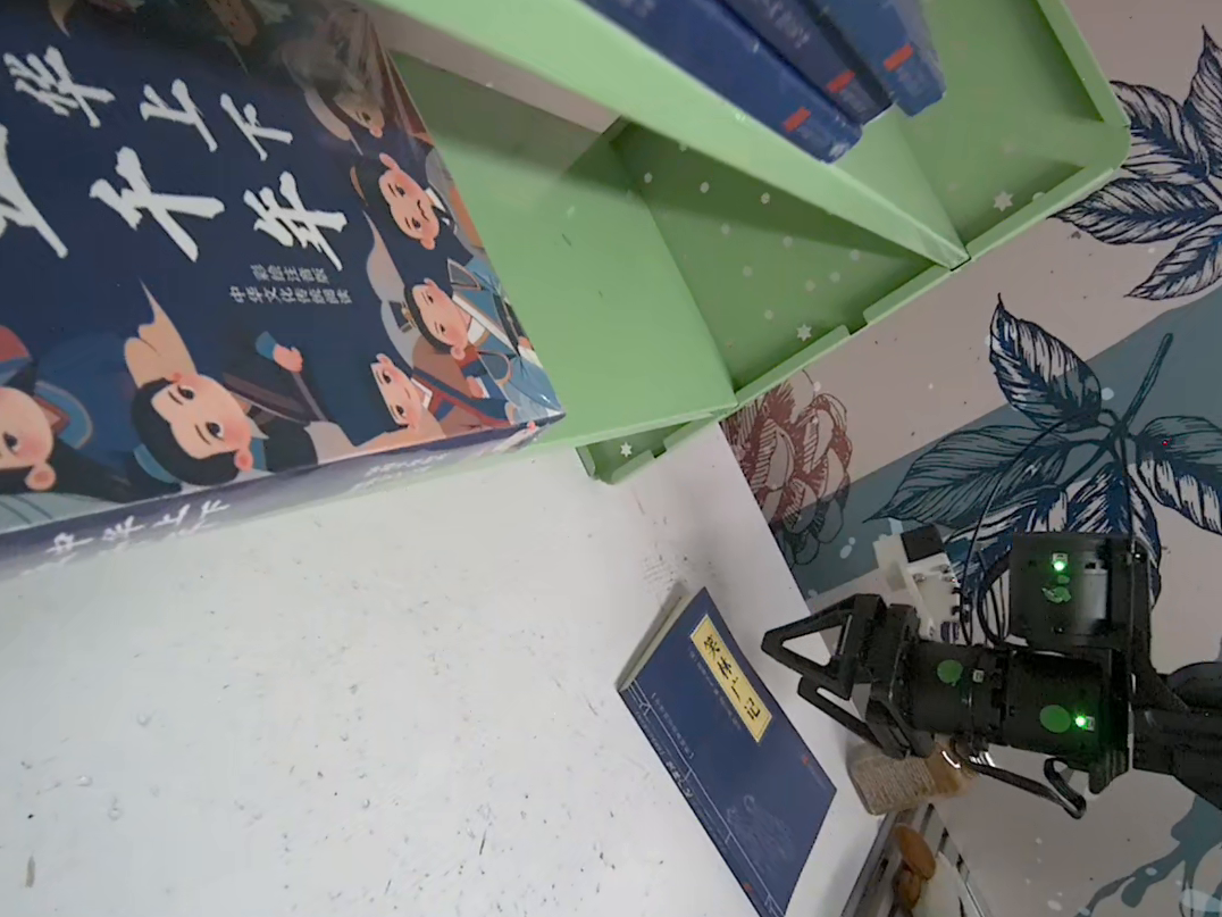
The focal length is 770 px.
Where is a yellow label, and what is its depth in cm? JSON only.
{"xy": [722, 666], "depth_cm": 57.2}
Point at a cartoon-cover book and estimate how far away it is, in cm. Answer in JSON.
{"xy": [41, 268], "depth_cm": 16.2}
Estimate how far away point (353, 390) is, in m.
0.214
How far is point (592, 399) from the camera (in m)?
0.365
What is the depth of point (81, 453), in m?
0.154
